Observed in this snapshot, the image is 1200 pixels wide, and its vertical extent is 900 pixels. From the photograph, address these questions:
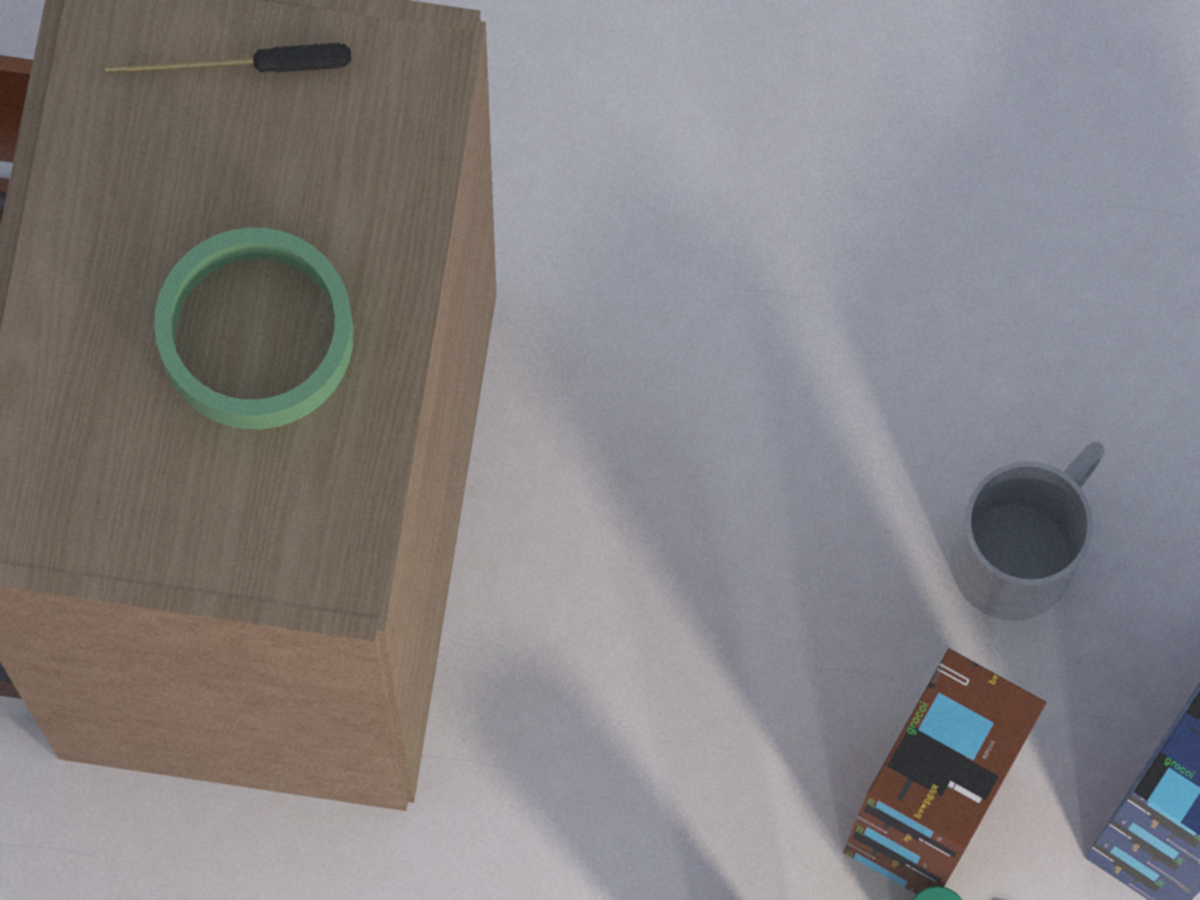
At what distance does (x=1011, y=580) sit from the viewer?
2264mm

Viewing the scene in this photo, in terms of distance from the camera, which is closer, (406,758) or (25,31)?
(406,758)

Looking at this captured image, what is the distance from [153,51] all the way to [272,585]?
269 mm

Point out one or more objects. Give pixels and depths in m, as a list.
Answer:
- screwdriver (266, 60): 1.959 m
- mug (1024, 536): 2.357 m

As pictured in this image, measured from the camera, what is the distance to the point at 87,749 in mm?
2276

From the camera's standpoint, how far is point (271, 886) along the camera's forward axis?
90.66 inches

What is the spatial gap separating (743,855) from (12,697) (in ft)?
1.363

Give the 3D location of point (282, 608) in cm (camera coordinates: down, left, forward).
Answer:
(7.3, 14.6, 189.9)

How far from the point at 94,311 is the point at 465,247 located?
217 mm

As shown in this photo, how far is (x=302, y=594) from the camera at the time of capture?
1902mm

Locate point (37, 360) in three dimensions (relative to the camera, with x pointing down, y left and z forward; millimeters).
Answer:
(-42, 263, 1930)

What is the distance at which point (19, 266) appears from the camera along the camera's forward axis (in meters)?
1.942

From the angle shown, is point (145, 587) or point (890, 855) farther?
point (890, 855)

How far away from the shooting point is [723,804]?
2.318 metres

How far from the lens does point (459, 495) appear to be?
2.320 m

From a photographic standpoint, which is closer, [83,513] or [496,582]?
[83,513]

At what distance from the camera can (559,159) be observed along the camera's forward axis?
2418 mm

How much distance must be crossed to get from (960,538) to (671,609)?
0.172 meters
